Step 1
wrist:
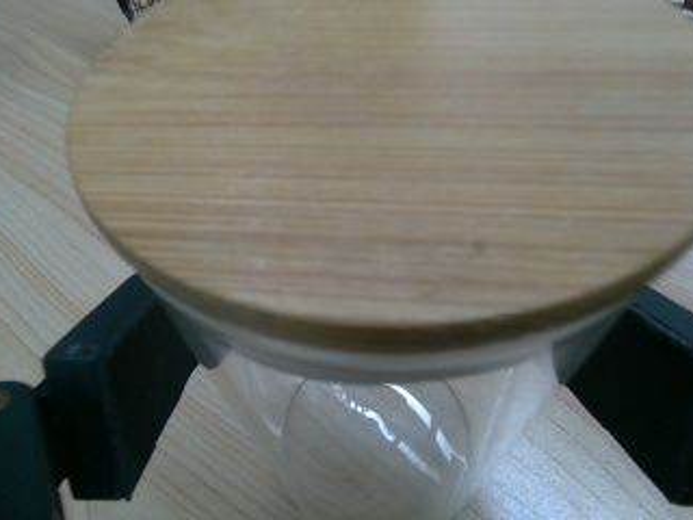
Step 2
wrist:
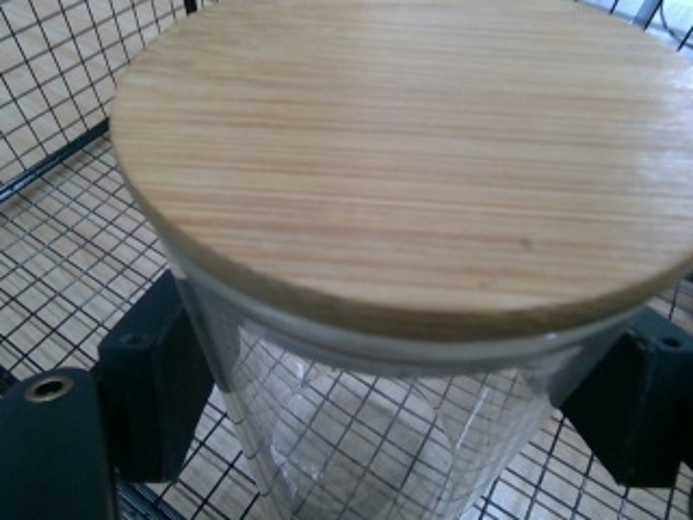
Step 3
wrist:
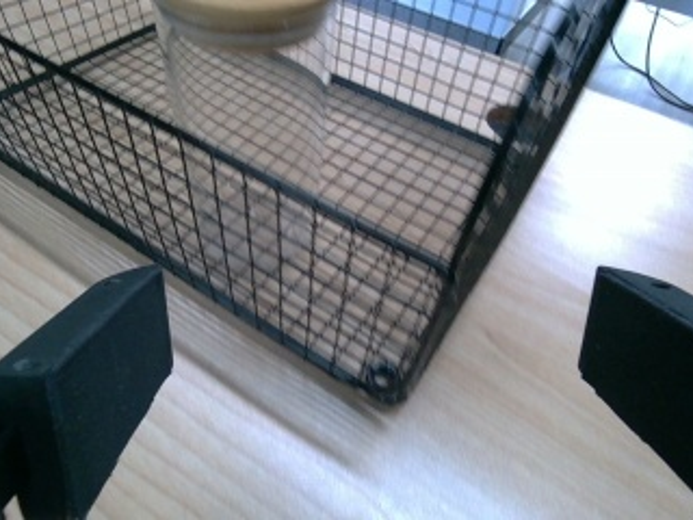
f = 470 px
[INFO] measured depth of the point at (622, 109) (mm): 370
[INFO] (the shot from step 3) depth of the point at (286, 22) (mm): 144
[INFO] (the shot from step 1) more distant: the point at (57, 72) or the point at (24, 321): point at (57, 72)
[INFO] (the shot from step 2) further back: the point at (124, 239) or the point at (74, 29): point at (74, 29)
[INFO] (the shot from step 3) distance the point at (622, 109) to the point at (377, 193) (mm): 228
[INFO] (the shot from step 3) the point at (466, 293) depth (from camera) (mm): 241
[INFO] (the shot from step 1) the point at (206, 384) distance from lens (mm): 158
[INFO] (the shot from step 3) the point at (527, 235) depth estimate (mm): 278
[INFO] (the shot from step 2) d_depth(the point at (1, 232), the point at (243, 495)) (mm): 57
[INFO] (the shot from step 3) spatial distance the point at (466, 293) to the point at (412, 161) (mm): 105
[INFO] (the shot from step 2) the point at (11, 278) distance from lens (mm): 197
